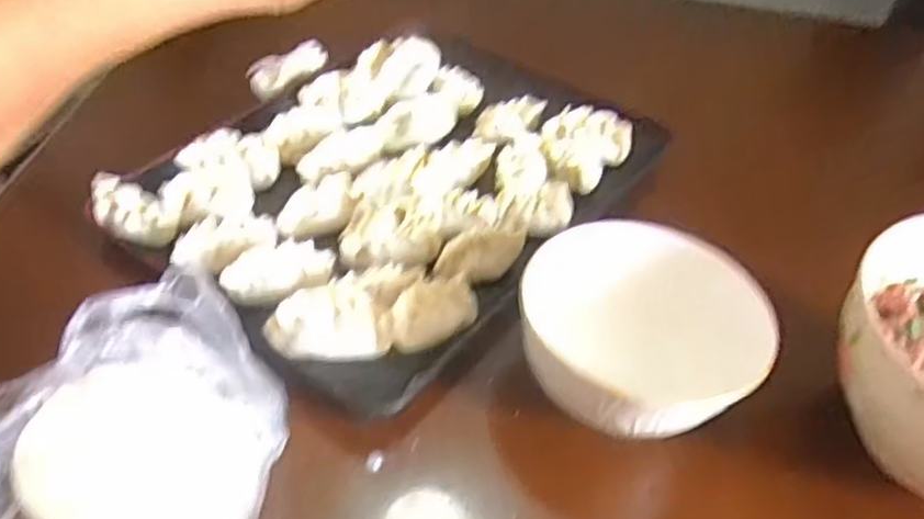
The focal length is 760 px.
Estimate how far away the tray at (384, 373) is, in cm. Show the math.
Edge pixels: (279, 375), (579, 89)
Real span ≈ 25.3 cm
Apparent span = sqrt((579 - 279)^2 + (375 - 89)^2) = 414 px
Depth = focal length * real span / apparent span = 760 * 25.3 / 414 = 46.4 cm
